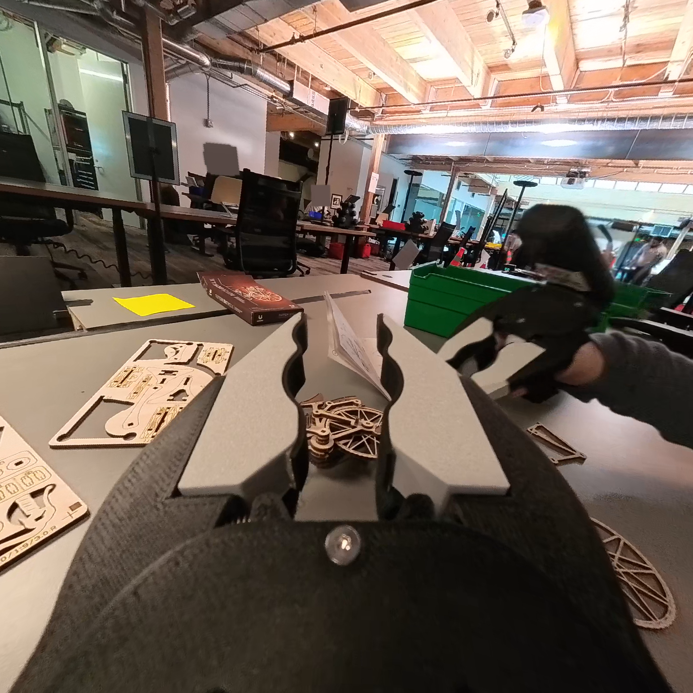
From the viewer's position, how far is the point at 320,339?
1.364 feet

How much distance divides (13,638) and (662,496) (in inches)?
16.00

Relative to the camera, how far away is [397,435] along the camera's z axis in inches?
2.93

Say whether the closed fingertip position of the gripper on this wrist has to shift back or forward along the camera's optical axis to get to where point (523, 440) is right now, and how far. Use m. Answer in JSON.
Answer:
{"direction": "back", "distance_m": 0.079}

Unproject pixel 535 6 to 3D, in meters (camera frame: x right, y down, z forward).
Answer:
(1.944, -3.502, 2.997)

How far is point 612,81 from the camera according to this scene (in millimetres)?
4065

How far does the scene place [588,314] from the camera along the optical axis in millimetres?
231

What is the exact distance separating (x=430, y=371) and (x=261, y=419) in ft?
0.18

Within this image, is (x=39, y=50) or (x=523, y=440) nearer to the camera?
(x=523, y=440)

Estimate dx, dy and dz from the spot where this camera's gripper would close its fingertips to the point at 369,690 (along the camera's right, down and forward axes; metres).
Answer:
(0.003, 0.058, -0.116)

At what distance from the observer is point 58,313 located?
36.6 centimetres

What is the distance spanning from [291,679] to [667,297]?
4.485 ft

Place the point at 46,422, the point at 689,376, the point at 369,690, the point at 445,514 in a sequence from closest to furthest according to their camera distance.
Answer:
the point at 369,690 < the point at 445,514 < the point at 46,422 < the point at 689,376

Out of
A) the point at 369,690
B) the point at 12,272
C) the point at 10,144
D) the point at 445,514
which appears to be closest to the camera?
the point at 369,690

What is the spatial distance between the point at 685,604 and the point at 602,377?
0.15 meters

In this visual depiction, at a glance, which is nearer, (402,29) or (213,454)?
(213,454)

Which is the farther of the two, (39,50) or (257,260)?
(39,50)

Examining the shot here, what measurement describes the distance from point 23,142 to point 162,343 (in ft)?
9.91

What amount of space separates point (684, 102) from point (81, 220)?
8835 mm

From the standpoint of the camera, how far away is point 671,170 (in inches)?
185.44

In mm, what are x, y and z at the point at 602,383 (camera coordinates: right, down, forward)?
(223, 32, 253)

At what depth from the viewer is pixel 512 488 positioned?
6.3cm

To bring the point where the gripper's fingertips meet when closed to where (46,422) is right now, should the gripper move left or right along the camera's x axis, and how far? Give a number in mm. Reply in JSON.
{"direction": "left", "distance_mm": 212}

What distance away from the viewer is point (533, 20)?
3075mm

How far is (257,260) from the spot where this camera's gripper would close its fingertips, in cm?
216.7

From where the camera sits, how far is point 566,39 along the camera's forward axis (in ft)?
11.91

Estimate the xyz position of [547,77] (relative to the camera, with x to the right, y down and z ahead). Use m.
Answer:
(3.066, -4.113, 4.438)
